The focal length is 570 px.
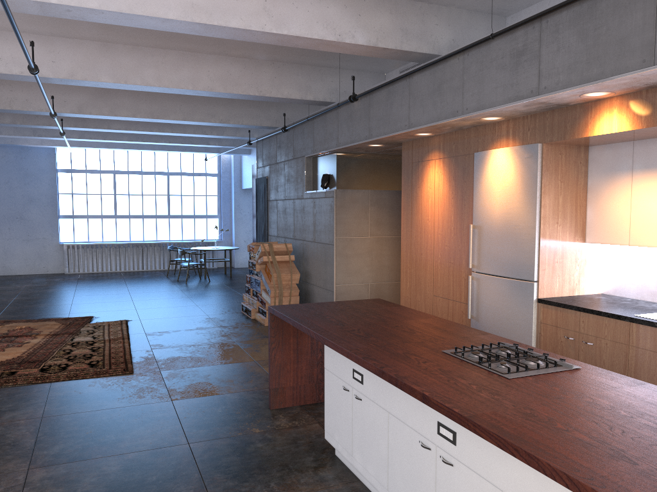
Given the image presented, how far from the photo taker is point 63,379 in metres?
6.13

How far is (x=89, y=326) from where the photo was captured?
8.87 meters

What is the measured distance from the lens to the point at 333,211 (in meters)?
8.26

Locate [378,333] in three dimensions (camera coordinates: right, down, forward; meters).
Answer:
(0.18, 0.54, 4.06)

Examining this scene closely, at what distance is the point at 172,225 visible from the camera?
58.0 ft

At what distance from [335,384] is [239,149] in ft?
44.6

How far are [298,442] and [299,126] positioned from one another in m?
6.22

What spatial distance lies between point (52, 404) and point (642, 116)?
5628mm

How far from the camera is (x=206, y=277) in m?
15.6

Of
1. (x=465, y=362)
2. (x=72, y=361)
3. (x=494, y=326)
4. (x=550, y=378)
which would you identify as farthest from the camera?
(x=72, y=361)

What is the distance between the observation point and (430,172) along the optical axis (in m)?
6.75

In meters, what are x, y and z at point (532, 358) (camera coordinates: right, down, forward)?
(1.04, 0.58, 3.29)

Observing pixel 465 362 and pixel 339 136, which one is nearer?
pixel 465 362

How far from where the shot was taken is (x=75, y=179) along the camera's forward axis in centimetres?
1647

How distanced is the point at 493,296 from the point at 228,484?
3.11m

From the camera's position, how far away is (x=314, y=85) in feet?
27.7

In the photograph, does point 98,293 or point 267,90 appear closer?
point 267,90

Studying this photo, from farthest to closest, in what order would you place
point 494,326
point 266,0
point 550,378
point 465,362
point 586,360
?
point 494,326 → point 266,0 → point 586,360 → point 465,362 → point 550,378

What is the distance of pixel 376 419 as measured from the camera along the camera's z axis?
11.4 ft

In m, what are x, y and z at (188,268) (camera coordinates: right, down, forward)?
(-4.12, 0.24, 14.26)

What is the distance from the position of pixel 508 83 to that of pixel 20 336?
739 centimetres

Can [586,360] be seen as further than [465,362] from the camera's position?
Yes

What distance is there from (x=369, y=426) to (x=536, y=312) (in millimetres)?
2321
